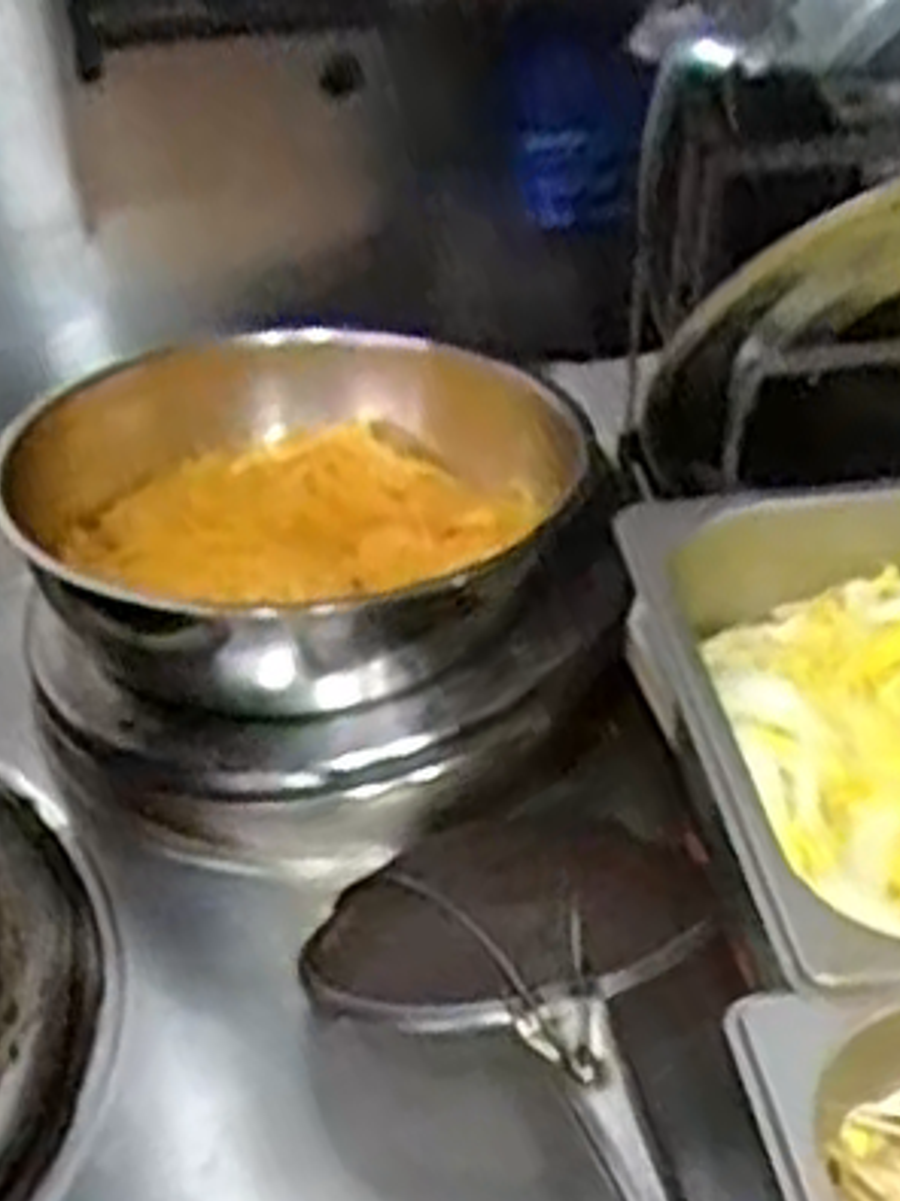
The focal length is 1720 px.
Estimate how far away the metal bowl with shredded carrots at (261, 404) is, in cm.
83.1
